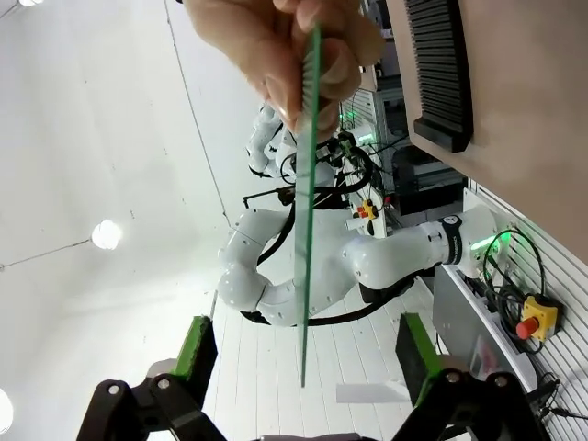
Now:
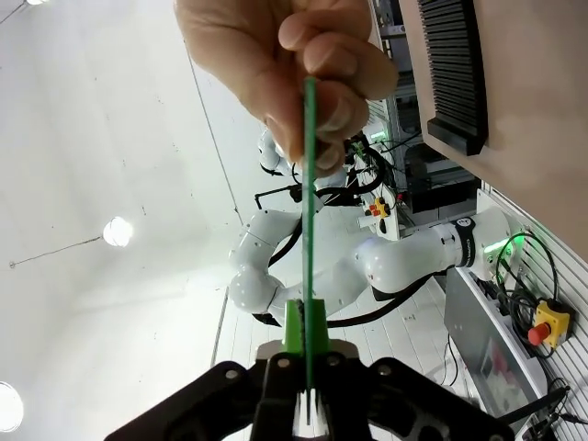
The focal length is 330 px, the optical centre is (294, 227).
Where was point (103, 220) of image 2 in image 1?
[92, 223]
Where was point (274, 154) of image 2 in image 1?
[263, 157]
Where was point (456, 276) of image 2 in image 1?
[443, 274]
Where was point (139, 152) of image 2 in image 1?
[128, 156]
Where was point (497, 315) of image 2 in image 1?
[485, 312]
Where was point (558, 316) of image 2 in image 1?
[545, 310]
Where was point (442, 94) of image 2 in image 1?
[428, 93]
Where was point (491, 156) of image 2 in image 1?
[476, 153]
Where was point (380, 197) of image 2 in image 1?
[368, 200]
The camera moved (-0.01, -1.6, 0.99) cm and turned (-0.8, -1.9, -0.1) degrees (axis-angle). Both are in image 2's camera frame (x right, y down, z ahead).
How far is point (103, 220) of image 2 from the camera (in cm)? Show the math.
In image 1: (92, 223)
Lens distortion: too large to triangulate
Depth: about 511.0 cm
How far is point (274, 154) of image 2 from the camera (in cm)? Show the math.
In image 1: (263, 157)
Lens distortion: small
With the camera's turn undone = (263, 157) rotated by (0.8, 1.9, 0.1) degrees = (274, 152)
Parallax in y = 152 - 154 = -2 px, too small to triangulate
Depth: about 181.0 cm
